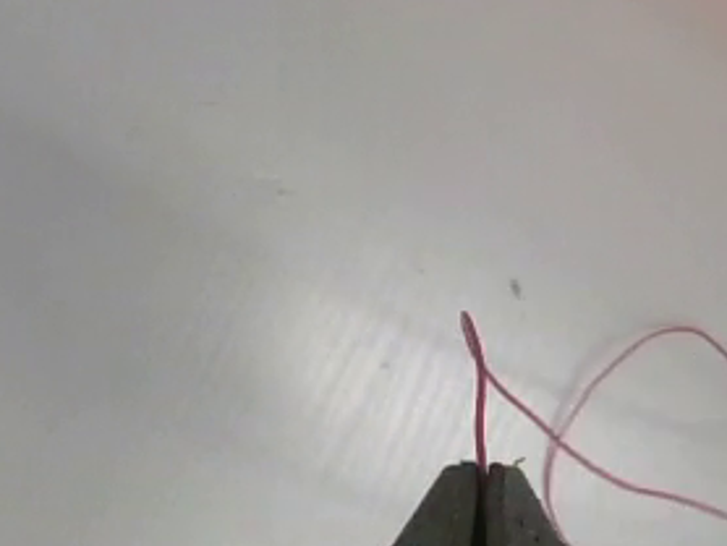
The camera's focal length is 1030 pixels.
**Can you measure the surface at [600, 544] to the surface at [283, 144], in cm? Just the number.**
17.5

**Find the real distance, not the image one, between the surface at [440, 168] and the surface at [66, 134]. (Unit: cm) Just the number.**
11.4

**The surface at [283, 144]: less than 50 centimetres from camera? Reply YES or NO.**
YES

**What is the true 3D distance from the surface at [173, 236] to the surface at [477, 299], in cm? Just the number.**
9.9

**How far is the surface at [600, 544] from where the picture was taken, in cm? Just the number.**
35.3

